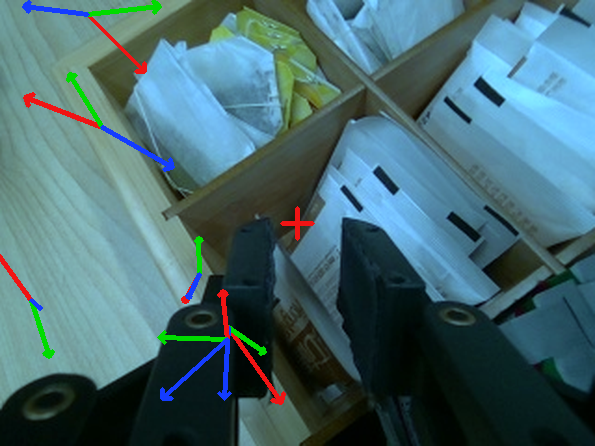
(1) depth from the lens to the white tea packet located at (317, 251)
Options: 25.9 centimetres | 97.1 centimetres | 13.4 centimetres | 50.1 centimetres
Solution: 13.4 centimetres
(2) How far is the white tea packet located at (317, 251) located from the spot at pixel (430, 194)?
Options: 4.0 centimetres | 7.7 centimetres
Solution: 4.0 centimetres
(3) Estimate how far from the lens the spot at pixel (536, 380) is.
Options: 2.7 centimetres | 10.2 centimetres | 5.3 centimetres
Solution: 5.3 centimetres
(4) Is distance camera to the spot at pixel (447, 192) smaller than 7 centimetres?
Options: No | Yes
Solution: No
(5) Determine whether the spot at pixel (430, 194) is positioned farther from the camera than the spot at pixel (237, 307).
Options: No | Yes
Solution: Yes
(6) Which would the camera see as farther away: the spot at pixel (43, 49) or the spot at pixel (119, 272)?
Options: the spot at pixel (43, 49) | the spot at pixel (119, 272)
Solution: the spot at pixel (43, 49)
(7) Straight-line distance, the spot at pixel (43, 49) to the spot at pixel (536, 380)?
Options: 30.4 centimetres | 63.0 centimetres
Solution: 30.4 centimetres
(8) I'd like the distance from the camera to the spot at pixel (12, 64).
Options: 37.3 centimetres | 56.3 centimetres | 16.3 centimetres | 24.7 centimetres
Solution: 24.7 centimetres
